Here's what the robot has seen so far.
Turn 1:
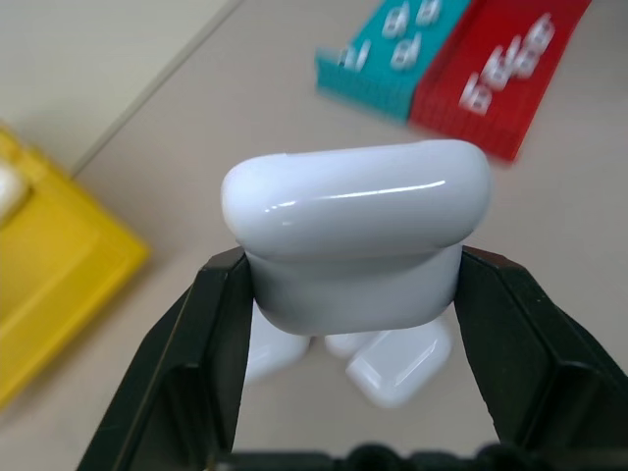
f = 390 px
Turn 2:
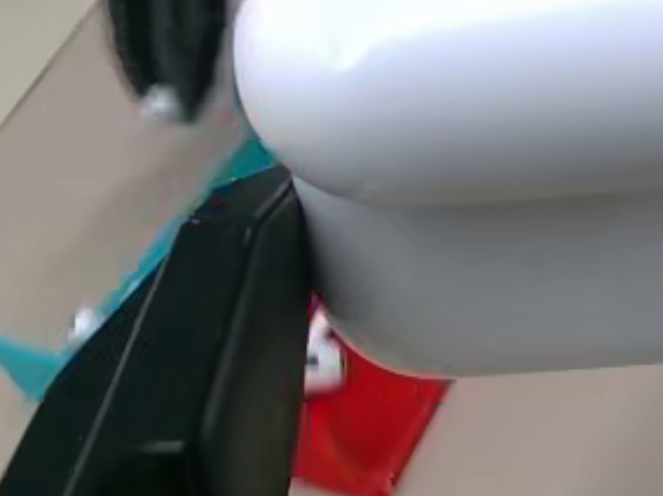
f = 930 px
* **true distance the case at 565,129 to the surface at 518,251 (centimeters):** 1.8
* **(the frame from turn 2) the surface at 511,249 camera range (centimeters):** 8.5
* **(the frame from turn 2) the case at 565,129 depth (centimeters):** 7.1
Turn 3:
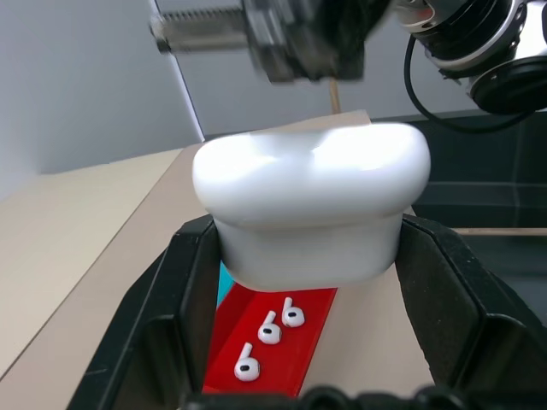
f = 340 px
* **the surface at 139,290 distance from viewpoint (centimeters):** 6.6
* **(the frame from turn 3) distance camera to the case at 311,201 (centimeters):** 7.4
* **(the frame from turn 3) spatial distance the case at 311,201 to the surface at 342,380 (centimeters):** 19.6
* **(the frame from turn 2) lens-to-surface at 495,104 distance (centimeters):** 7.0
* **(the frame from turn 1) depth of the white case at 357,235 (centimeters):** 7.3
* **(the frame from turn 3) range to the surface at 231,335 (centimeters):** 28.5
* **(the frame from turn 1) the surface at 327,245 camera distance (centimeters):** 7.4
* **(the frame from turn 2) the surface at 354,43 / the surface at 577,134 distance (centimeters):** 1.9
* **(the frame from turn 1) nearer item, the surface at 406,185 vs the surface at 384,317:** surface at 406,185
